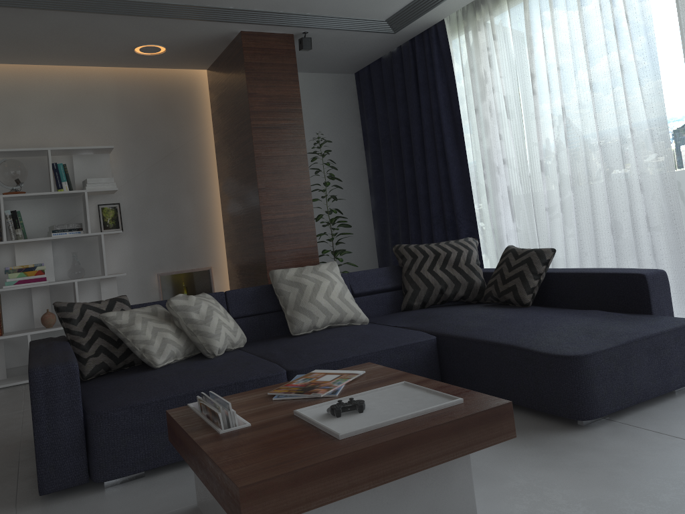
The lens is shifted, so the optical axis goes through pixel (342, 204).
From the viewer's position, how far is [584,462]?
201 centimetres

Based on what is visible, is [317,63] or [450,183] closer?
[450,183]

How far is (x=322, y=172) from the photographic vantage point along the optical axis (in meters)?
6.07

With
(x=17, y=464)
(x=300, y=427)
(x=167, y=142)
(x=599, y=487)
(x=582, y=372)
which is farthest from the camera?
(x=167, y=142)

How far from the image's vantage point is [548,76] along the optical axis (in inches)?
163

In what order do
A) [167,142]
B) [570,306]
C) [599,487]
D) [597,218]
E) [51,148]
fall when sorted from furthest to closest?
[167,142], [51,148], [597,218], [570,306], [599,487]

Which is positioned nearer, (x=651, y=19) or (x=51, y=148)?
(x=651, y=19)

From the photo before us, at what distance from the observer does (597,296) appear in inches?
125

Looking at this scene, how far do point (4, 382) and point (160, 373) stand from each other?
2.63 meters

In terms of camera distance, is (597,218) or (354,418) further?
(597,218)

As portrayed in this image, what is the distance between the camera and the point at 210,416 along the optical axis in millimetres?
1817

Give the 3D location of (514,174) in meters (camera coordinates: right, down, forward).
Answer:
(1.32, -0.23, 4.54)

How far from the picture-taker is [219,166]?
550 centimetres

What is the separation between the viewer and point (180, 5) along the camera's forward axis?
405 centimetres

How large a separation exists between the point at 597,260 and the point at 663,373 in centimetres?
148

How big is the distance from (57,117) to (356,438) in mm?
4548

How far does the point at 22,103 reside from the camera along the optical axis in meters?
4.96

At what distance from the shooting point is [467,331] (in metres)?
2.93

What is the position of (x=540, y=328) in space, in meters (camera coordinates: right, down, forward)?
(0.92, 0.58, 2.74)

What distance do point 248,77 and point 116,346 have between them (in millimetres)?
2470

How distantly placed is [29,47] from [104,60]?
2.05ft

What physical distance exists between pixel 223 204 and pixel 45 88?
1802 mm

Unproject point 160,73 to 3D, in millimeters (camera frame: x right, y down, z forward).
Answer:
(-1696, -1223, 5519)
